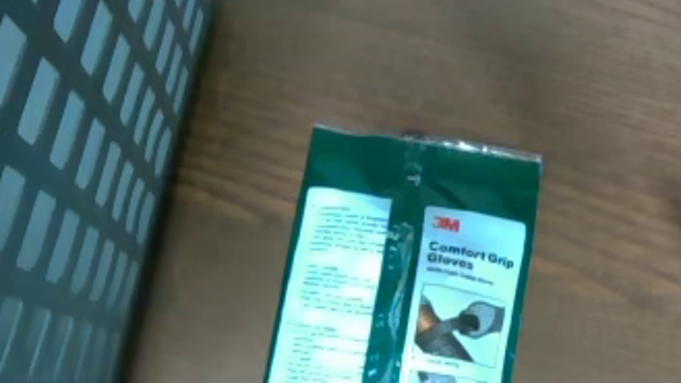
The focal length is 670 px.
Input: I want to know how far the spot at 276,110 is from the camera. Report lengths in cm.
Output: 42 centimetres
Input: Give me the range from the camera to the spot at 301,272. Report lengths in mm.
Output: 381 millimetres
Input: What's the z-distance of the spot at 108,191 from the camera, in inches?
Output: 11 inches
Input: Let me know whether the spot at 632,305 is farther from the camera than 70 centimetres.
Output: No
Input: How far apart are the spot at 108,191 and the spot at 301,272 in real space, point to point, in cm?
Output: 12 centimetres
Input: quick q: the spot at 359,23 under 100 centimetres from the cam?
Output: Yes
